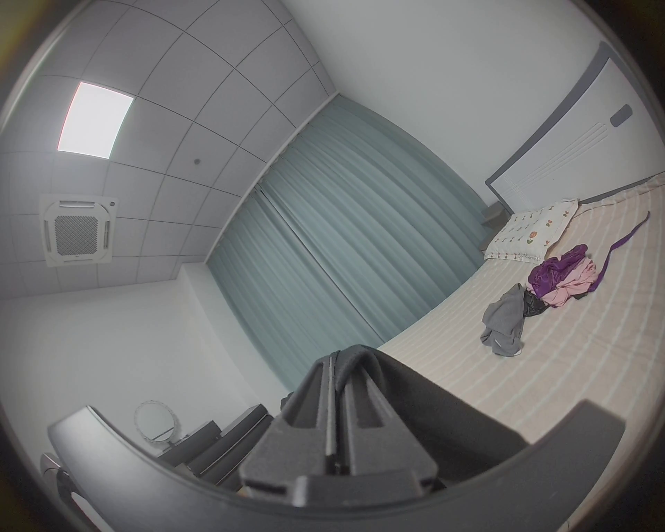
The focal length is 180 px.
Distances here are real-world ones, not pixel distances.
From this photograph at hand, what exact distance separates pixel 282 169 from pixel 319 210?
32.33 inches

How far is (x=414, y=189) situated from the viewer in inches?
62.80

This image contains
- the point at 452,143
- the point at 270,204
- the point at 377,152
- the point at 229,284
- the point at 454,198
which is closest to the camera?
the point at 452,143

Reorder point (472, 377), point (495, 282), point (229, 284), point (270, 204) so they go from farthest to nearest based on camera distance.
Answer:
point (229, 284), point (270, 204), point (495, 282), point (472, 377)

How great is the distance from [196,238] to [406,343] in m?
2.899

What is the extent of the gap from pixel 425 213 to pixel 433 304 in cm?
87.9

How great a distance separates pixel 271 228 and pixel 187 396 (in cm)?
241.5

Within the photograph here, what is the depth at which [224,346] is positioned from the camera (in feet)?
6.827

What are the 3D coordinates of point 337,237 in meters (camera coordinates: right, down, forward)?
(0.056, -0.306, 1.898)

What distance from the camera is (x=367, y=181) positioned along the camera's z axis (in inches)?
68.75

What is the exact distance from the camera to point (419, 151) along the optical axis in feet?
5.060

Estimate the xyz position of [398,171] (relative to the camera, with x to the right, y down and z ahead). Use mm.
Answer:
(677, -963, 1633)

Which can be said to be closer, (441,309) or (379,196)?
(441,309)

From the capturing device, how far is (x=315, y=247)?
6.530ft

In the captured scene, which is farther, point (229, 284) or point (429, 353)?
point (229, 284)

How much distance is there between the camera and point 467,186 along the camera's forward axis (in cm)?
140.8

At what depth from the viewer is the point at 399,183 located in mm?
1638

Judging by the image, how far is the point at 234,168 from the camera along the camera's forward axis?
1.853 m

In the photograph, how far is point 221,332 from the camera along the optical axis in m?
2.195

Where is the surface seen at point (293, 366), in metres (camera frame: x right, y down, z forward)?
(-0.522, 1.347, 2.204)

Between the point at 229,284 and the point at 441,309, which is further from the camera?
the point at 229,284

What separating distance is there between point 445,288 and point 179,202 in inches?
119.06

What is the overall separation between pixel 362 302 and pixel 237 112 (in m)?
2.344
